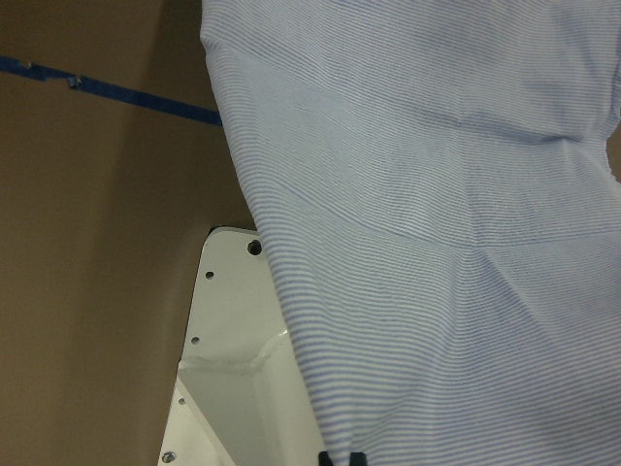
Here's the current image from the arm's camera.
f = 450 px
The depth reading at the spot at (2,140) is 0.308 m.
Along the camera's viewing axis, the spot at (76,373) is 0.372 m out.
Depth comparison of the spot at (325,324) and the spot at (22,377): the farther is the spot at (22,377).
